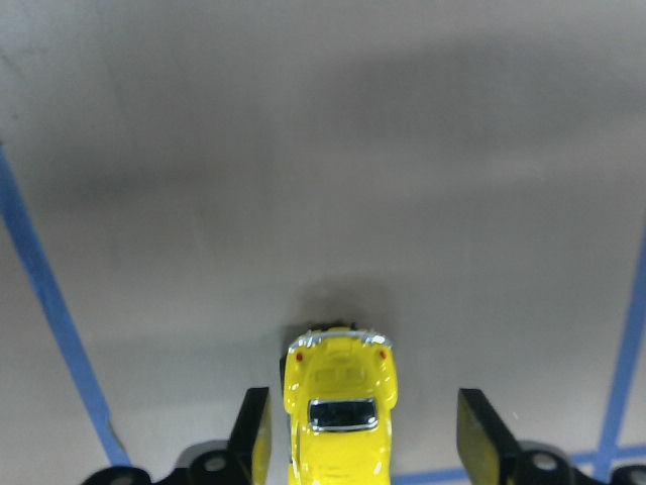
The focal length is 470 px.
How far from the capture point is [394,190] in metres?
0.19

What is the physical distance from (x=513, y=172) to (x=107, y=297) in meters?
0.18

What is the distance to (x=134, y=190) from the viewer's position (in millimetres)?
183

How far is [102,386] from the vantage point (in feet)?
0.72

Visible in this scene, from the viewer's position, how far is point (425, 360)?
22.5 centimetres

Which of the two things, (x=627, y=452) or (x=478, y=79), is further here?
(x=627, y=452)

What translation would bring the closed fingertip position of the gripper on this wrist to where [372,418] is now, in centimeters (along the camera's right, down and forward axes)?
(0.5, 0.8, 1.5)

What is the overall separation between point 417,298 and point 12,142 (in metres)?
0.17

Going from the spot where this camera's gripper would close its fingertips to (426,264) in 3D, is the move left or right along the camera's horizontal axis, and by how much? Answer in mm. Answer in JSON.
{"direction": "right", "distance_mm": 31}

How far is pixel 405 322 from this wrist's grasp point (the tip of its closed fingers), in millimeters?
63

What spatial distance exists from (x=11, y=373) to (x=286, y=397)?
131mm

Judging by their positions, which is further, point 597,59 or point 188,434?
point 188,434

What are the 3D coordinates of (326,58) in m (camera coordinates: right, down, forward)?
(0.000, -0.065, 0.166)

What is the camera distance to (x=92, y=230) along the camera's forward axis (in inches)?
7.42

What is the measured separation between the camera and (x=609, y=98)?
0.18m

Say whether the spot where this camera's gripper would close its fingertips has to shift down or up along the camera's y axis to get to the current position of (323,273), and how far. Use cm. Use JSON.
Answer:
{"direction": "up", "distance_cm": 4.5}

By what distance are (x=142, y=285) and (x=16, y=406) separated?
95 mm

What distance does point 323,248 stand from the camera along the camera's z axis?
19.7 cm

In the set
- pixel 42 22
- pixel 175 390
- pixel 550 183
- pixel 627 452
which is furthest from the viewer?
pixel 627 452

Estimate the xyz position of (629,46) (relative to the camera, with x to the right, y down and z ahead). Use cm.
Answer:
(11.1, -7.1, 17.0)

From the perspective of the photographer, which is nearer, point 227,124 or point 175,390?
point 227,124

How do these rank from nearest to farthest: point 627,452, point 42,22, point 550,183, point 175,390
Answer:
1. point 42,22
2. point 550,183
3. point 175,390
4. point 627,452

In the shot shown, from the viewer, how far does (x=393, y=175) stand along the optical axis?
186 millimetres

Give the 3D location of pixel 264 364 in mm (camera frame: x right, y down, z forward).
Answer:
(-30, 58, 221)

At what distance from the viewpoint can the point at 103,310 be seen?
0.20 metres

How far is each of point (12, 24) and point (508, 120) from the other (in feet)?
0.59

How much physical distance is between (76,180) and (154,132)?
0.122 feet
